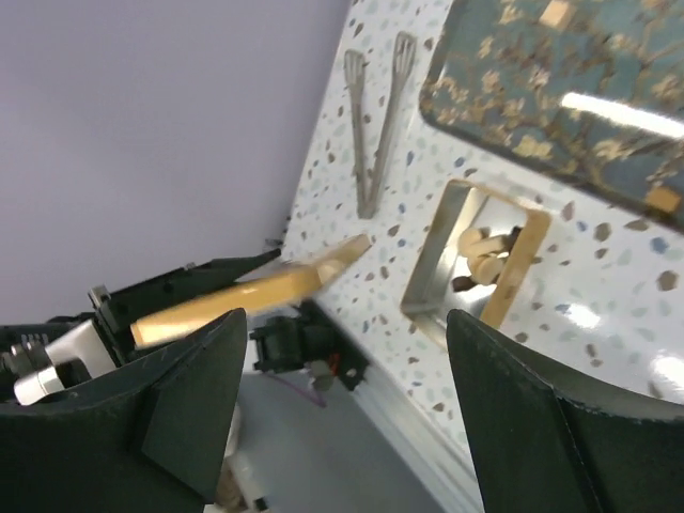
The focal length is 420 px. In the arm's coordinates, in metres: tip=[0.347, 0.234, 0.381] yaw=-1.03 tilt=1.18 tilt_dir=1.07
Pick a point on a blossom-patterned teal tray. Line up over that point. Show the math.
Blossom-patterned teal tray: at (578, 102)
Where the gripper would land: (655, 294)
Gap right in the image ~ -0.057 m
Gap up in the image ~ 0.196 m
Image right, in the arm's axes = (cos(yaw), sin(yaw)) = (cos(-1.03), sin(-1.03)) = (0.515, -0.857)
Image up, in the arm's axes = (-sin(yaw), cos(yaw)) = (0.857, 0.515)
Move = gap right * image right + gap up * image up = -0.057 * (0.515, -0.857) + 0.196 * (0.857, 0.515) = (0.139, 0.150) m
Goal = tip + move = (0.347, 0.234) + (0.139, 0.150) = (0.486, 0.384) m
Length of the move = sqrt(0.139**2 + 0.150**2) = 0.205 m
Lined up already (within 0.02 m)? 0.205 >= 0.02, so no
